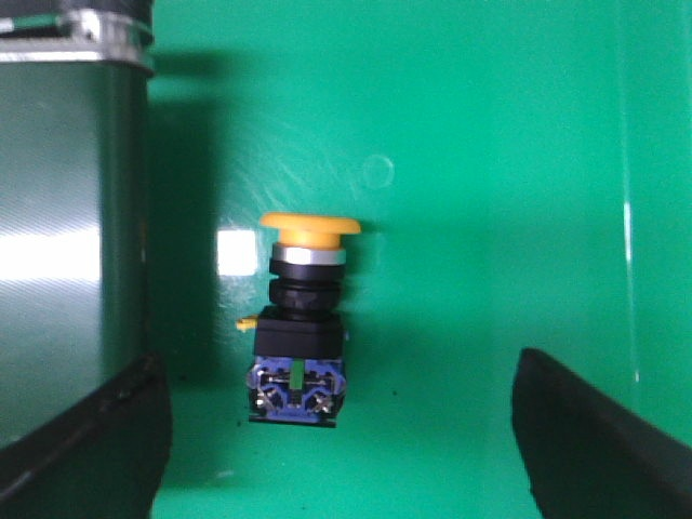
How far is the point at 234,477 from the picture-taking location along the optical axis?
0.23 meters

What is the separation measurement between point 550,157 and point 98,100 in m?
0.18

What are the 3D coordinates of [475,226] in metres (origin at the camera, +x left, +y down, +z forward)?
(-0.058, -0.009, 0.234)

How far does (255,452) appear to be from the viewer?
0.740 ft

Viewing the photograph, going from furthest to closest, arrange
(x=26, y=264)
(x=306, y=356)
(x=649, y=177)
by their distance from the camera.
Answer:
1. (x=649, y=177)
2. (x=306, y=356)
3. (x=26, y=264)

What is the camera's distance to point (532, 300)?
23.4cm

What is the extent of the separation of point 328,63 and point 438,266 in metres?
0.10

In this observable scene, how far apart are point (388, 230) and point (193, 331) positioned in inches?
3.68

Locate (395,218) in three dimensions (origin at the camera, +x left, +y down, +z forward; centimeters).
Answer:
(-2.3, -1.2, 23.2)

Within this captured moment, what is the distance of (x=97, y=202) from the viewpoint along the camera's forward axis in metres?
0.16

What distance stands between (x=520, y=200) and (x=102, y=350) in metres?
0.18

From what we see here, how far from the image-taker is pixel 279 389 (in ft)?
0.65

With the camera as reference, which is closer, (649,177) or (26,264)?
(26,264)

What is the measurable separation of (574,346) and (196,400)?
0.538ft

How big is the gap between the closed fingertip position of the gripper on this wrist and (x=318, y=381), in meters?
0.09

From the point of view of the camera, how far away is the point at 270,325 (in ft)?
0.65

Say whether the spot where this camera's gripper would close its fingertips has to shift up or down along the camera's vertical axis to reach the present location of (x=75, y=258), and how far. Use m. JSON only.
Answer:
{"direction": "up", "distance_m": 0.028}

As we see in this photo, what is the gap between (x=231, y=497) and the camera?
0.23 m

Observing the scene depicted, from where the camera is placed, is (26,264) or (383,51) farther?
(383,51)

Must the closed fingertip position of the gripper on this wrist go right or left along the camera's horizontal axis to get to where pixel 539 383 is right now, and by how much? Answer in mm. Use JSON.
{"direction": "right", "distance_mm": 34}

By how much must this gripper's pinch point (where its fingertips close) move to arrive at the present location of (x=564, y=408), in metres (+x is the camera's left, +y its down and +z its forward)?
(-0.035, -0.005, -0.026)

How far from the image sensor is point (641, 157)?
22.8cm

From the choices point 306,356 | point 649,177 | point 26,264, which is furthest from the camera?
point 649,177

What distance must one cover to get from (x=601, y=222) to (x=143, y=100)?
0.632ft

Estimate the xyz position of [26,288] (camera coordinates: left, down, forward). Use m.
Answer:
(0.093, 0.012, 0.158)

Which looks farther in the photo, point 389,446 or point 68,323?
point 389,446

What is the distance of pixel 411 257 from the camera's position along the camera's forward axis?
232 mm
